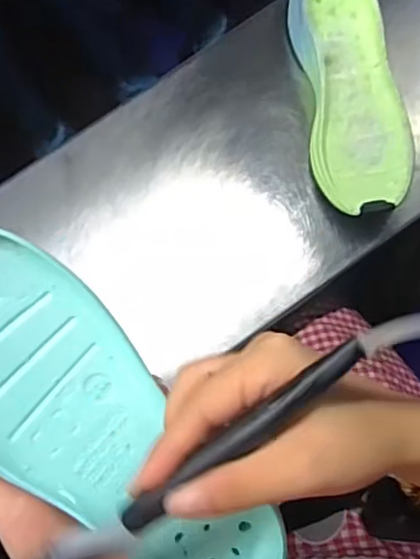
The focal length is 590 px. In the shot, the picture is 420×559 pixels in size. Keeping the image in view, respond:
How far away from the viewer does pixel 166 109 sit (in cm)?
59.0

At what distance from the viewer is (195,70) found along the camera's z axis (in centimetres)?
59.8

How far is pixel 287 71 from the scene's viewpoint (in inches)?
23.31

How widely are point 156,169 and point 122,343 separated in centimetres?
30.9

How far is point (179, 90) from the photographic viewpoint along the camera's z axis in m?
0.59

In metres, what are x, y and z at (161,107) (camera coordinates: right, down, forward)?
(-0.041, -0.151, 0.591)

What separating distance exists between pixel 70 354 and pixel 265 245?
0.984 ft

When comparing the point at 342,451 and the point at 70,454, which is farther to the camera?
the point at 70,454

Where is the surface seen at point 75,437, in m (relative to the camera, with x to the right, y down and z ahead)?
(-0.066, 0.078, 0.290)

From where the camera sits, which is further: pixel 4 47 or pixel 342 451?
pixel 4 47

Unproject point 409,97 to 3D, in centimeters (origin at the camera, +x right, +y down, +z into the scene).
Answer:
(19.1, -16.9, 59.2)

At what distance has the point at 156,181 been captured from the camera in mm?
576

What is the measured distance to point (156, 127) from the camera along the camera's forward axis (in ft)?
1.93

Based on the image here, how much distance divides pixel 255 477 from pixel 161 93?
17.80 inches

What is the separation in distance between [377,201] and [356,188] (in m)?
0.02

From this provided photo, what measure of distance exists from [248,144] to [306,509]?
1.089 ft

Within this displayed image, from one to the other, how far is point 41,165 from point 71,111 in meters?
0.13

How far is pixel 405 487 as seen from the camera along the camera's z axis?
11.32 inches

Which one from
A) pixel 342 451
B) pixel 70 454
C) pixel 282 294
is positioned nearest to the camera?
pixel 342 451

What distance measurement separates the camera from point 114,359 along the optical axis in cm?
29.8

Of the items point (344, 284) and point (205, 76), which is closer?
point (205, 76)

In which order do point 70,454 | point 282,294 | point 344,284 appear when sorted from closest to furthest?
1. point 70,454
2. point 282,294
3. point 344,284

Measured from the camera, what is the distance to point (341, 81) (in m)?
0.57
